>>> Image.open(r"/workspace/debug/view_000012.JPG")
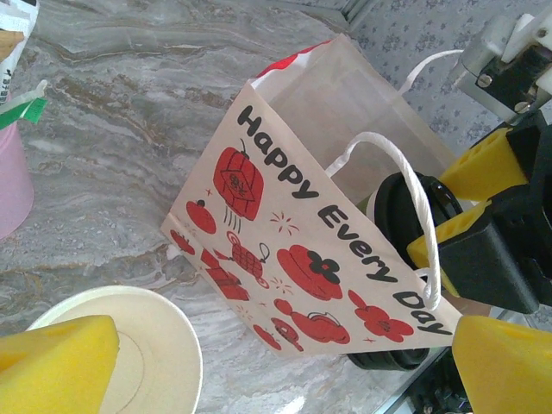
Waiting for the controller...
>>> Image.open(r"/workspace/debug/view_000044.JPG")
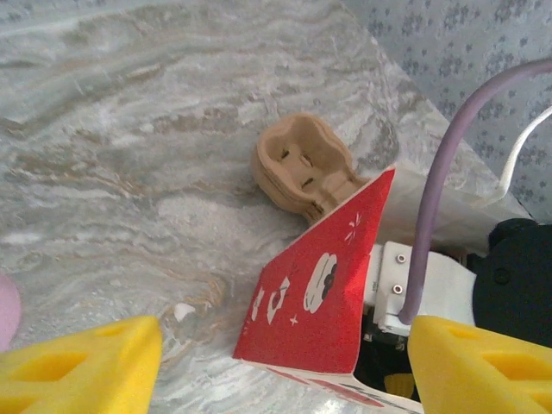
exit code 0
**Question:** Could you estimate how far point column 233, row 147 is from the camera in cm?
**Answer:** 46.6 cm

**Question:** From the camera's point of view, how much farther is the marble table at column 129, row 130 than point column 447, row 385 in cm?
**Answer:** 35.3 cm

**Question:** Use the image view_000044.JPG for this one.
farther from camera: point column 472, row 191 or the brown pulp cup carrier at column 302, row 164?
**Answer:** point column 472, row 191

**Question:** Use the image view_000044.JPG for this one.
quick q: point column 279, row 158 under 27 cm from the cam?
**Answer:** no

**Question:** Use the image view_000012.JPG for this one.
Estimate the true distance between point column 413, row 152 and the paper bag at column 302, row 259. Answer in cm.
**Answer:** 12.9 cm

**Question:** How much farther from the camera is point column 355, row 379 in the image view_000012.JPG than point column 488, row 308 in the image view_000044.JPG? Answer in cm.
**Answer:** 32.7 cm

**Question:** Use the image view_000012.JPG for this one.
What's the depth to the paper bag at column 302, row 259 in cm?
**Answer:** 24.9 cm

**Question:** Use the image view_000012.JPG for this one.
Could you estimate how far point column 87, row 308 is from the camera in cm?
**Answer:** 16.8 cm

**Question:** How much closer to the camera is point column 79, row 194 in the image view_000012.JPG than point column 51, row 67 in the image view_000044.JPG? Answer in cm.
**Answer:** 5.7 cm

